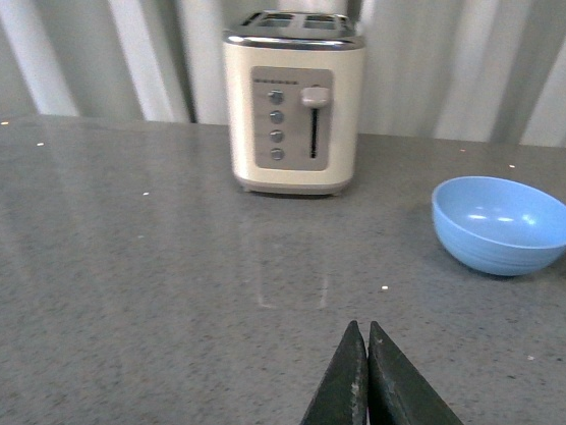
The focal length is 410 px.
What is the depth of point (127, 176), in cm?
53.9
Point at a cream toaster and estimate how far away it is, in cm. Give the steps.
Position in the image: (293, 63)
Endpoints: (228, 102), (358, 102)
Size in pixels = 358 − 228 = 130 px
Real size ≈ 14.0 cm
Depth = focal length × real size / size in pixels = 410 × 14.0 / 130 = 44.2 cm
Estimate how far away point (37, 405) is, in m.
0.260
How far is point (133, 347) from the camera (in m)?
0.302
